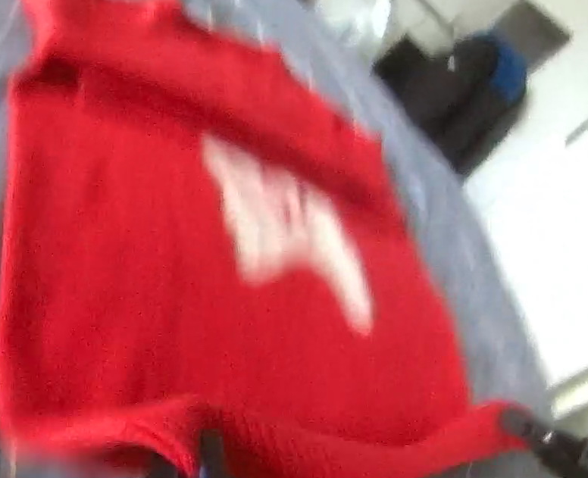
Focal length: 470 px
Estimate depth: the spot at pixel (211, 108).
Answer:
32.4cm
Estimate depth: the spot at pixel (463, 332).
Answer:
46.8cm
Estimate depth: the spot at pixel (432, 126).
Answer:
207.0cm
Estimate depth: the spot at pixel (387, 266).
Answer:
39.2cm
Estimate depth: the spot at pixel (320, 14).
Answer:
171.5cm
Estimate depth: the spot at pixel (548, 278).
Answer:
191.8cm
